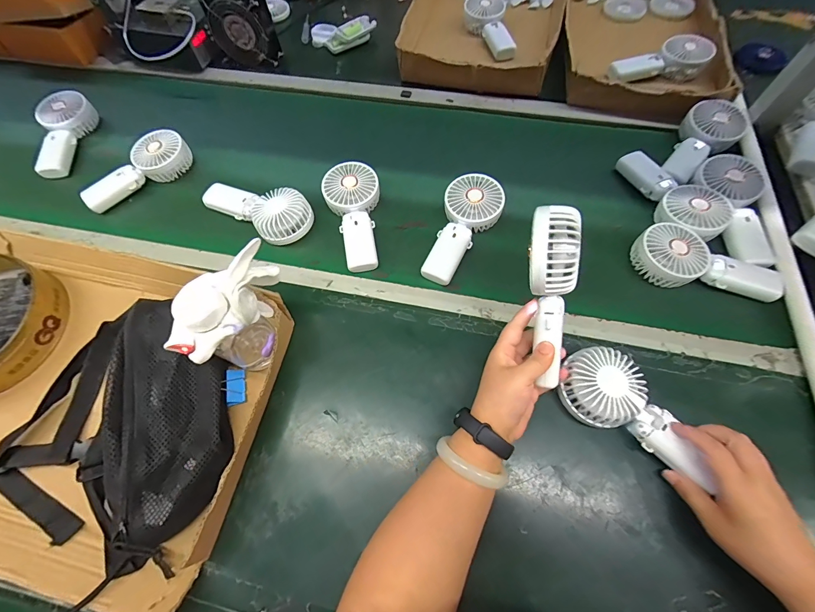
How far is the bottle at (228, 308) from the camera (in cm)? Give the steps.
Edges: (163, 347), (279, 268)
True span ≈ 16.1 cm
Span in pixels = √((279 − 163)² + (347 − 268)²) = 140 px
Focal length ≈ 350 px
Depth = focal length × true span / span in pixels = 350 × 16.1 / 140 = 40.3 cm
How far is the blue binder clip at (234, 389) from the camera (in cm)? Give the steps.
Edges: (234, 368), (234, 405)
True span ≈ 4.6 cm
Span in pixels = 405 − 368 = 37 px
Depth = focal length × true span / span in pixels = 350 × 4.6 / 37 = 43.5 cm
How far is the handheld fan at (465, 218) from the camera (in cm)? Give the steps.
Edges: (482, 173), (445, 286)
True span ≈ 17.6 cm
Span in pixels = √((482 − 445)² + (286 − 173)²) = 119 px
Depth = focal length × true span / span in pixels = 350 × 17.6 / 119 = 51.8 cm
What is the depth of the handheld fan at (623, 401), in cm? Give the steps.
Edges: (557, 392), (715, 480)
True span ≈ 19.8 cm
Span in pixels = √((715 − 557)² + (480 − 392)²) = 181 px
Depth = focal length × true span / span in pixels = 350 × 19.8 / 181 = 38.3 cm
